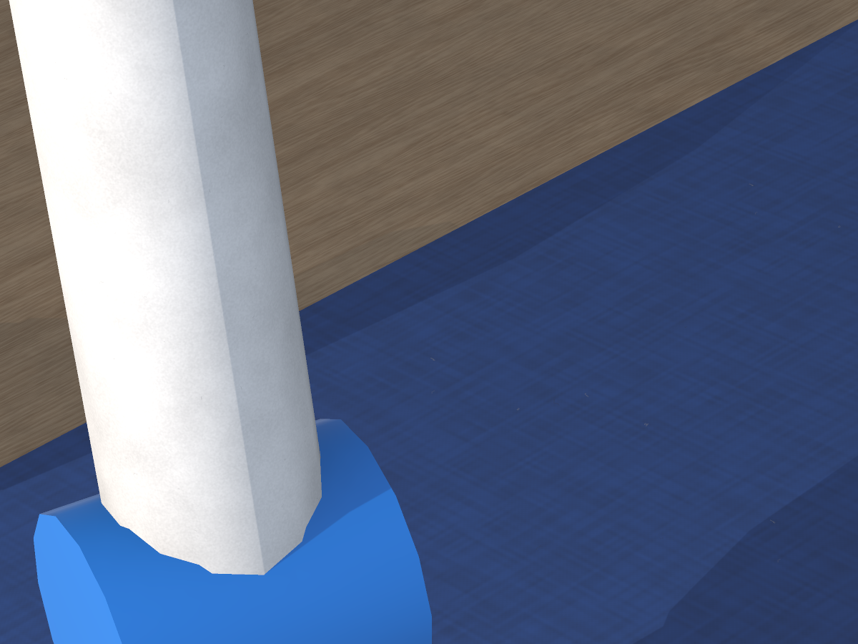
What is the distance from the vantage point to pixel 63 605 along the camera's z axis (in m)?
1.08

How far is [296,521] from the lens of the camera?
104.3cm

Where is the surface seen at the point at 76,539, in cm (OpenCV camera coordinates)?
(-10.4, 6.4, 104.0)

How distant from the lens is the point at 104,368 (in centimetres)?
101.5

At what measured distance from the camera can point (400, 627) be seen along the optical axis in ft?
3.47

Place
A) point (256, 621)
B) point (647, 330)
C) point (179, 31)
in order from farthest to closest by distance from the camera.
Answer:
point (647, 330), point (256, 621), point (179, 31)

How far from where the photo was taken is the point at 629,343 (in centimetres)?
144.8

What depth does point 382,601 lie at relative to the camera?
1054mm

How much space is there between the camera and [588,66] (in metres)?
3.10

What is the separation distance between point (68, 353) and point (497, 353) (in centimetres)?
133.7

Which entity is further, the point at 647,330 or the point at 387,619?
the point at 647,330

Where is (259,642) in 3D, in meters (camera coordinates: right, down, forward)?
(-0.050, 0.095, 1.040)

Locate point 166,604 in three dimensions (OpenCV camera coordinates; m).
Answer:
(-0.077, 0.083, 1.031)

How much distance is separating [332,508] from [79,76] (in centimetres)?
16.6

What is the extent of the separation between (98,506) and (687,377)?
420 millimetres

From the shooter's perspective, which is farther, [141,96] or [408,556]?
[408,556]

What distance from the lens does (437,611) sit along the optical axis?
129.4 centimetres

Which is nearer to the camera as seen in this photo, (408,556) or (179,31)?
(179,31)

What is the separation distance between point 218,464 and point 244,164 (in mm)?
92

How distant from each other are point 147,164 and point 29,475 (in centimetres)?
45.0

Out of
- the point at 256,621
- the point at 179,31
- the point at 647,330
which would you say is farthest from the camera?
the point at 647,330

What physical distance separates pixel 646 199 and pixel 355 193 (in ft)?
4.57

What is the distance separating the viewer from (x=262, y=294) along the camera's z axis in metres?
1.01
